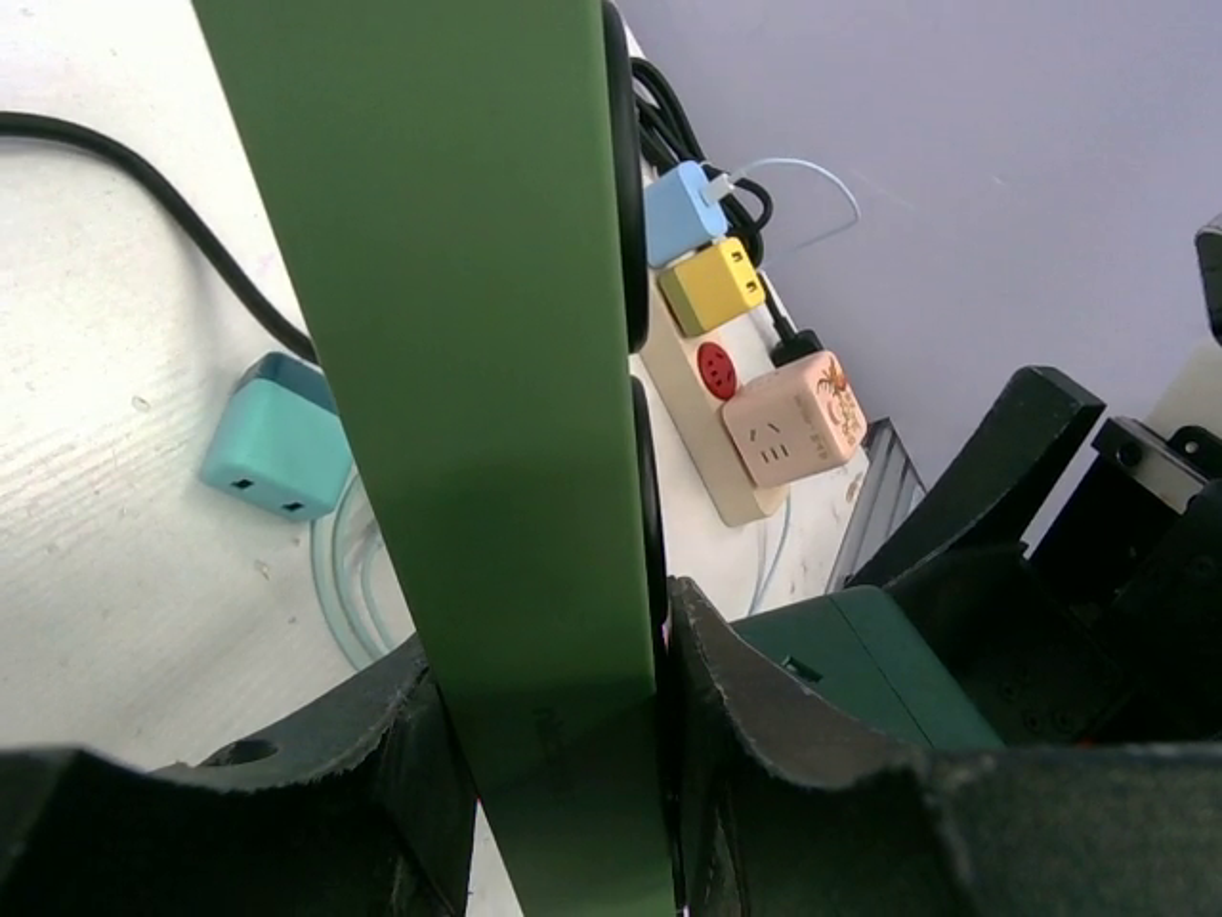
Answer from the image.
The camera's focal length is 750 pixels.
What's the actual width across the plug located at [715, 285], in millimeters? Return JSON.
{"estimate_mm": 51}
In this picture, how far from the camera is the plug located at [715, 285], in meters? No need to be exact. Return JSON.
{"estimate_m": 0.41}
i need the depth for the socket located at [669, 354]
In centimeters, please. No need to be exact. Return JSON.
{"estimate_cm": 44}
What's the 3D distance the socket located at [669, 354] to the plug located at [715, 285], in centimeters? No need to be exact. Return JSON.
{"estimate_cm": 5}
